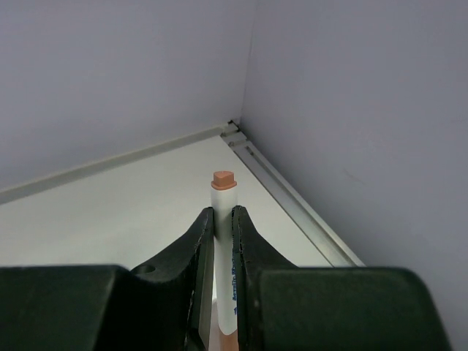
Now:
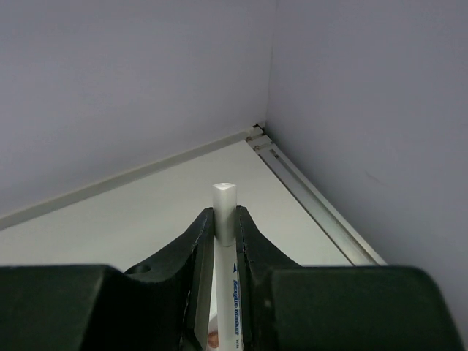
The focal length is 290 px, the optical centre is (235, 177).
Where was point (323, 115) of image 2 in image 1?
[303, 111]
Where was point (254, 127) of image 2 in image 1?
[228, 123]
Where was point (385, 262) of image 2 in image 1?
[362, 262]
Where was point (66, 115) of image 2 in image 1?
[18, 95]
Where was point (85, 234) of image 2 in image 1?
[37, 232]
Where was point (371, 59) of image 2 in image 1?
[357, 53]
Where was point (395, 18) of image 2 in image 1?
[385, 10]
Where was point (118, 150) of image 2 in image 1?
[80, 139]
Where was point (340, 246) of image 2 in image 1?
[318, 246]
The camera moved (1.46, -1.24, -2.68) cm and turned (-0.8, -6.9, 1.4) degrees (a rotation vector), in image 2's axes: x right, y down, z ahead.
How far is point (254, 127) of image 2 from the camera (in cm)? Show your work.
Match in image 1: (228, 123)
Lens distortion: small
With the camera's turn undone = (228, 123) rotated by (0.8, 6.9, -1.4) degrees = (262, 118)
Disparity in y = 118 − 127 = -9 px, too small to triangulate
Depth by eye ≈ 59.2 cm
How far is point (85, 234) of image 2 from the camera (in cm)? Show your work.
Match in image 1: (37, 232)
Lens distortion: small
With the camera's turn undone = (37, 232) rotated by (0.8, 6.9, -1.4) degrees = (86, 228)
Disparity in y = 228 − 234 = -6 px, too small to triangulate
Depth by eye ≈ 41.2 cm
